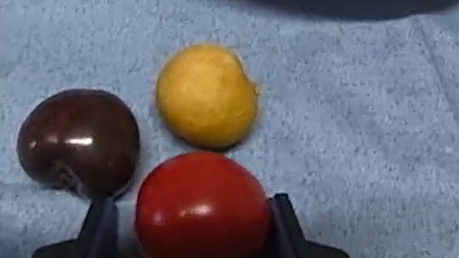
1. To get the dark fruit near (79,140) sliding toward the red fruit near (199,206), which side of it do I hit, left or right, camera view?
Left.
2. To find the dark fruit near (79,140) in a copy of this photo rotated 180 degrees, should you look on the right or left?
Right.
